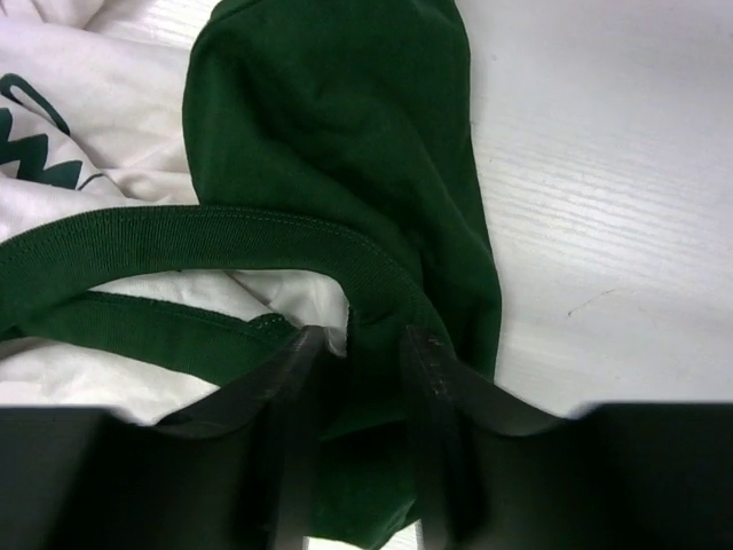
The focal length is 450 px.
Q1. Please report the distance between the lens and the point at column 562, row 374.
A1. Around 202mm.

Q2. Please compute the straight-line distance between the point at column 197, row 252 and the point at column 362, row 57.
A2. Around 82mm.

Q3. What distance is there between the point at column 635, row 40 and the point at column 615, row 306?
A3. Around 106mm.

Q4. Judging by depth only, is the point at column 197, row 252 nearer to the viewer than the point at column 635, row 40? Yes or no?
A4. Yes.

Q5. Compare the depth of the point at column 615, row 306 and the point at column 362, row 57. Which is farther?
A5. The point at column 615, row 306.

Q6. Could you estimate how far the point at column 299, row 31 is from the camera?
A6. Around 137mm.

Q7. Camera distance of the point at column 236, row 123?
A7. Around 142mm.

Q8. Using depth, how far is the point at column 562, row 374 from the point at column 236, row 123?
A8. Around 171mm.

